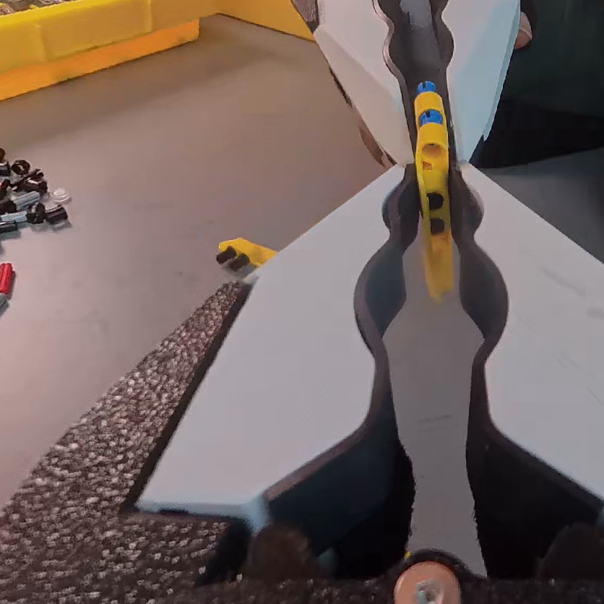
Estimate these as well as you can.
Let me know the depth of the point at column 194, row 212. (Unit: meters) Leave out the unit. 0.317
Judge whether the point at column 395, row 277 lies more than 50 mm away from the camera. yes
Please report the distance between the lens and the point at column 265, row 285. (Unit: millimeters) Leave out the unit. 100
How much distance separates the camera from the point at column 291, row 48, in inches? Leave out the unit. 18.4
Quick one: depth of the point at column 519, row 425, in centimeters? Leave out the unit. 7.0
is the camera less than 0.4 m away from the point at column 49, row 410 yes
